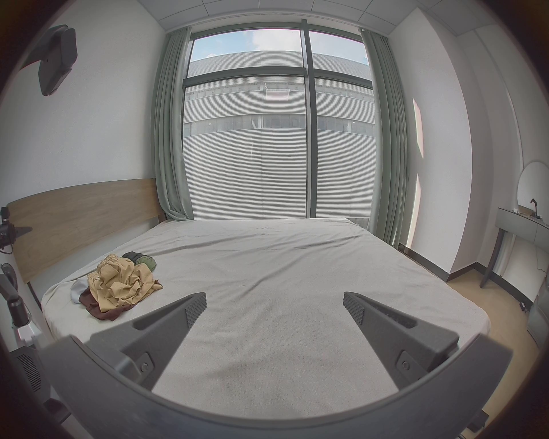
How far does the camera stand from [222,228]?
121.5cm

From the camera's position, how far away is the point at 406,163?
1.24 m

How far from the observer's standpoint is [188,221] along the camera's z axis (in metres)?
1.41

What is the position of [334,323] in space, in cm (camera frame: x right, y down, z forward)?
(17.1, 29.3, 34.6)

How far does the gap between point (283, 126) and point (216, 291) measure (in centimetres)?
158.3

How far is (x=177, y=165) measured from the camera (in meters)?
1.27

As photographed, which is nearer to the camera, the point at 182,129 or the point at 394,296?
the point at 394,296

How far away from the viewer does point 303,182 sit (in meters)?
1.56

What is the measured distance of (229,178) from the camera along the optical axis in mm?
1515

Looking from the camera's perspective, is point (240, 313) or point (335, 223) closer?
point (240, 313)

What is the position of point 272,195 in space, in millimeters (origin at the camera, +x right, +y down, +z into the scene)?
(-15, -263, 1579)

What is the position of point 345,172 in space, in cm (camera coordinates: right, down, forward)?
(74.8, -49.7, 142.5)

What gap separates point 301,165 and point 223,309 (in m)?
1.47

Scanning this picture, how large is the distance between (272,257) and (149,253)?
2.426 feet

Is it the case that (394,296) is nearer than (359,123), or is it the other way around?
(394,296)

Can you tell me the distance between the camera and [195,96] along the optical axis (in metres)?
1.26

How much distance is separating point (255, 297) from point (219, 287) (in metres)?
0.15

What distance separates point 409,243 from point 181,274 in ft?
7.13

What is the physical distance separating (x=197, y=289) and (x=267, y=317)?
29.4cm

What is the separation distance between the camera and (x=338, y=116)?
4.233ft

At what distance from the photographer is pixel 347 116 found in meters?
1.29
